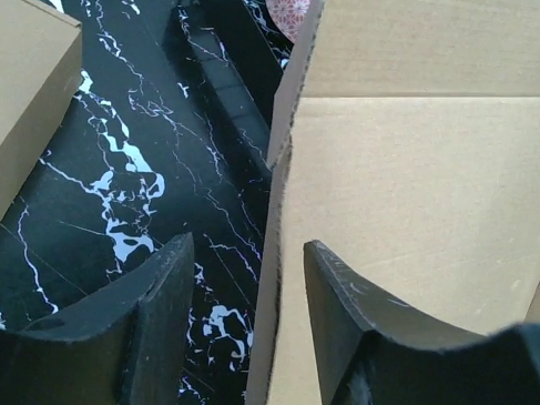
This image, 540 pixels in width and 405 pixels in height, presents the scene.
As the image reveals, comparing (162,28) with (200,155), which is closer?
(200,155)

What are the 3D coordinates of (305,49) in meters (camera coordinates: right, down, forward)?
(0.012, -0.051, 0.143)

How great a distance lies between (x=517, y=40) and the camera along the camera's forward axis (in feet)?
0.616

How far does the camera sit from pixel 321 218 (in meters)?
0.174

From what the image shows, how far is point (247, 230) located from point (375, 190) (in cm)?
17.5

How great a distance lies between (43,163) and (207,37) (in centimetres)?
19.9

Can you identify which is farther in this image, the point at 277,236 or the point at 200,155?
the point at 200,155

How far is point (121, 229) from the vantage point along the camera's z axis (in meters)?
0.305

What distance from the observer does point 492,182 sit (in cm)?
23.7

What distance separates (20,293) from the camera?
0.263 metres

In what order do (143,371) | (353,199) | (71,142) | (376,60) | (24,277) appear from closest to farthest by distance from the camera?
1. (143,371)
2. (376,60)
3. (353,199)
4. (24,277)
5. (71,142)

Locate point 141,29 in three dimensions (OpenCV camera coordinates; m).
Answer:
(-0.116, -0.156, 0.381)

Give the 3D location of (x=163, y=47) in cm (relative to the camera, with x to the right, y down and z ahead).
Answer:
(-9.6, -14.0, 38.4)

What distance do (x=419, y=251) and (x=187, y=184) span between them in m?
0.188

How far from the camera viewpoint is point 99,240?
0.971 ft

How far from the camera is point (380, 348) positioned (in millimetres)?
75

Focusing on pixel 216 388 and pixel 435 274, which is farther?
pixel 216 388

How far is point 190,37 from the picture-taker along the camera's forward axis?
0.402m

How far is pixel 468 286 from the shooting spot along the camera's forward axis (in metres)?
0.270

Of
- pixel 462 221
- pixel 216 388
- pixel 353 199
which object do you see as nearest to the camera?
pixel 353 199

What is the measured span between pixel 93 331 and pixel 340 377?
55 millimetres

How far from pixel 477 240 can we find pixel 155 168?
23.0 cm

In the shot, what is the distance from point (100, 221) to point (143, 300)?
8.90 inches
